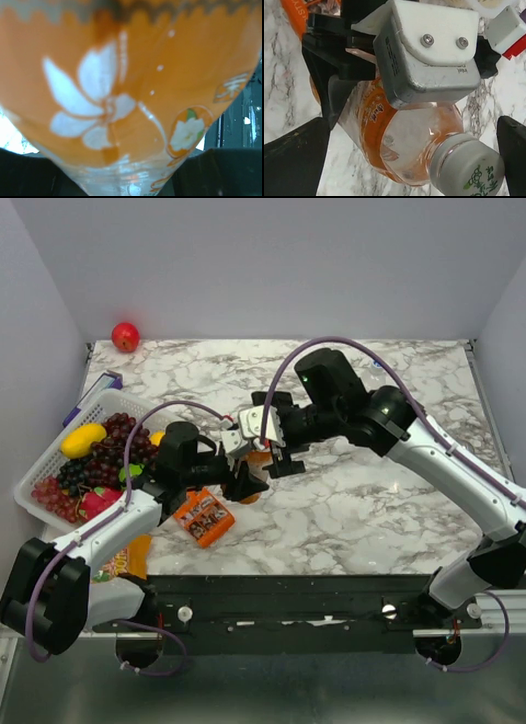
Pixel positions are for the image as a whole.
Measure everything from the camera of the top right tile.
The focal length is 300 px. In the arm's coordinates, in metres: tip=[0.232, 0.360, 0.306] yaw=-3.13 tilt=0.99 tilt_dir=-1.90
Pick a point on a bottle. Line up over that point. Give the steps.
Bottle: pixel (399, 144)
Spot straight below the gripper: (397, 121)
Offset right in the picture ≈ 0.001 m
Offset up in the picture ≈ -0.012 m
Picture right, in the arm's axes = (cos(yaw), sin(yaw)) = (cos(-3.13), sin(-3.13)) = (-1.000, -0.012)
Picture up, in the arm's axes = (-sin(yaw), cos(yaw)) = (0.012, -1.000)
Move = offset right × picture right + offset up × picture up = 0.001 × (-1.000, -0.012) + (-0.012) × (0.012, -1.000) = (-0.001, 0.012) m
Goal = tip + move = (0.232, 0.360) + (-0.001, 0.012) = (0.231, 0.372) m
Distance to move = √((-0.001)² + 0.012²) = 0.012 m
Lined up before moving (within 0.02 m)? 0.012 < 0.02, so yes
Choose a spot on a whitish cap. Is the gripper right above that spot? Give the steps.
Whitish cap: pixel (468, 170)
Spot straight below the gripper: (397, 121)
Offset right in the picture ≈ 0.011 m
Offset up in the picture ≈ -0.017 m
Picture right, in the arm's axes = (cos(yaw), sin(yaw)) = (cos(-3.13), sin(-3.13)) = (-1.000, -0.012)
Picture up, in the arm's axes = (-sin(yaw), cos(yaw)) = (0.012, -1.000)
Move = offset right × picture right + offset up × picture up = 0.011 × (-1.000, -0.012) + (-0.017) × (0.012, -1.000) = (-0.011, 0.017) m
Goal = tip + move = (0.232, 0.360) + (-0.011, 0.017) = (0.221, 0.377) m
Distance to move = √((-0.011)² + 0.017²) = 0.02025 m
Lined up (within 0.02 m)? 0.02025 ≥ 0.02, so no
